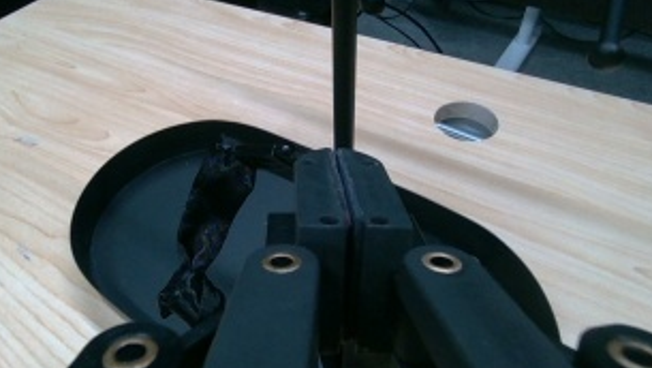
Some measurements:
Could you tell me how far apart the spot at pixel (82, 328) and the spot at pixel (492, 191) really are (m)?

0.278

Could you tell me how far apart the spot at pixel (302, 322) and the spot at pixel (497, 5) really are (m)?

2.005

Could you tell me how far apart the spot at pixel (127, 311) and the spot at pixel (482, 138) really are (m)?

0.280

